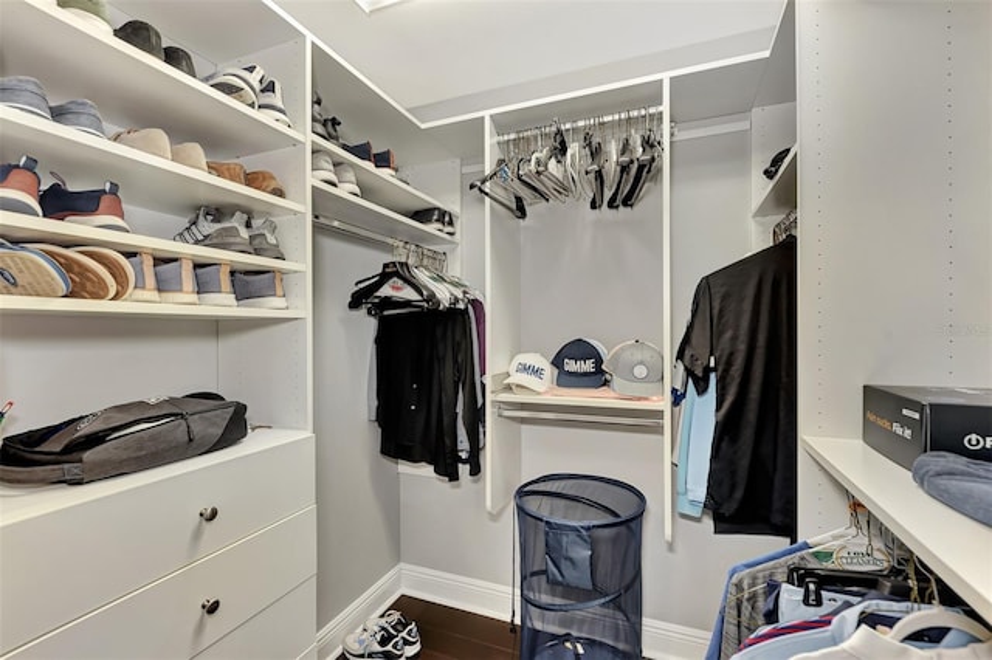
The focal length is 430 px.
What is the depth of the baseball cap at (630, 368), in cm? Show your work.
Opposite edges: (604, 367), (663, 367)
Actual span across the line of sight ≈ 23.4 cm
Span in pixels = 663 - 604 = 59 px
Depth = focal length * actual span / span in pixels = 430 * 23.4 / 59 = 170.5 cm
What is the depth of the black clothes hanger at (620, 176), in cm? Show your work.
Opposite edges: (630, 136), (614, 209)
Actual span across the line of sight ≈ 27.8 cm
Span in pixels = sqrt((630 - 614)^2 + (209 - 136)^2) = 75 px
Depth = focal length * actual span / span in pixels = 430 * 27.8 / 75 = 159.4 cm
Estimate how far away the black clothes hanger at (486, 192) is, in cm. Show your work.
Opposite edges: (471, 182), (526, 217)
Actual span across the line of sight ≈ 29.7 cm
Span in pixels = sqrt((526 - 471)^2 + (217 - 182)^2) = 65 px
Depth = focal length * actual span / span in pixels = 430 * 29.7 / 65 = 196.5 cm
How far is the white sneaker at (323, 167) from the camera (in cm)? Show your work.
Opposite edges: (319, 151), (327, 184)
Actual span across the line of sight ≈ 11.4 cm
Span in pixels = sqrt((327 - 319)^2 + (184 - 151)^2) = 34 px
Depth = focal length * actual span / span in pixels = 430 * 11.4 / 34 = 144.2 cm
